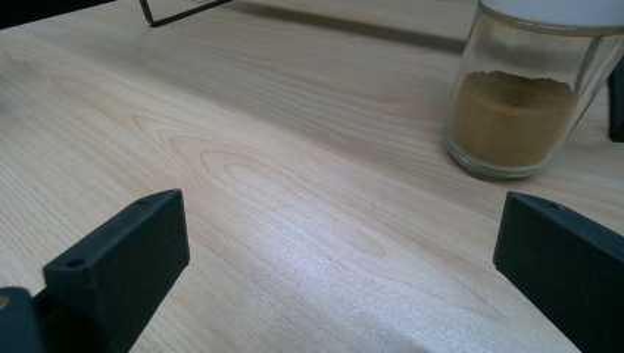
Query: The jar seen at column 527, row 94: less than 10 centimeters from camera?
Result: No
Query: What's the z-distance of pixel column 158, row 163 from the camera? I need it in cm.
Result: The distance from the camera to pixel column 158, row 163 comes out to 21 centimeters.
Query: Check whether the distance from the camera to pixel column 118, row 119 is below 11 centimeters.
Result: No
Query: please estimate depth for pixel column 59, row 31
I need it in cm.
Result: The camera is separated from pixel column 59, row 31 by 40 centimeters.
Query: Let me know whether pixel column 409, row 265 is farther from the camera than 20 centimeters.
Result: No
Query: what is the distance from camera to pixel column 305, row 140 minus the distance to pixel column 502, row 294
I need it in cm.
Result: How much farther pixel column 305, row 140 is than pixel column 502, row 294 from the camera: 9 centimeters.
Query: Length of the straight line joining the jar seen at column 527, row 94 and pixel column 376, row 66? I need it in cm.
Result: Measured in 3D, the distance from the jar seen at column 527, row 94 to pixel column 376, row 66 is 18 centimeters.
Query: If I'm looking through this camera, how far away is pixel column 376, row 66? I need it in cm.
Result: Looking through the camera, pixel column 376, row 66 is about 32 centimeters away.
